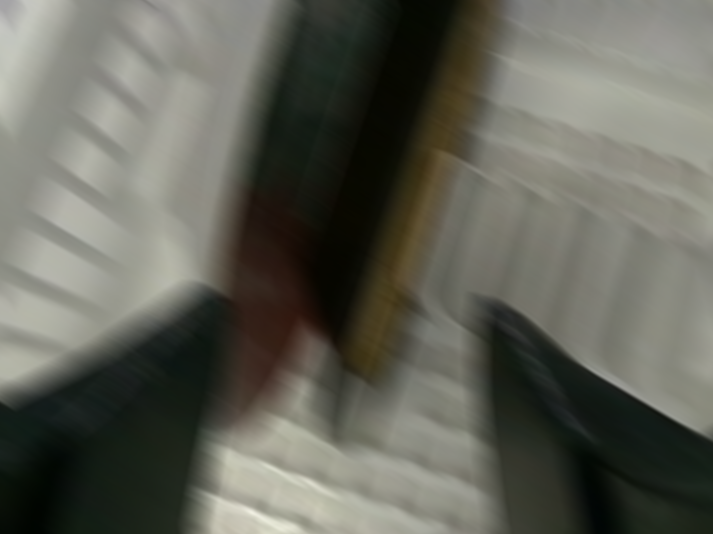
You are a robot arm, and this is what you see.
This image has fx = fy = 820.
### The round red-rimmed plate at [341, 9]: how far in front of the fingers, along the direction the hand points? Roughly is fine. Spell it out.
Nine centimetres

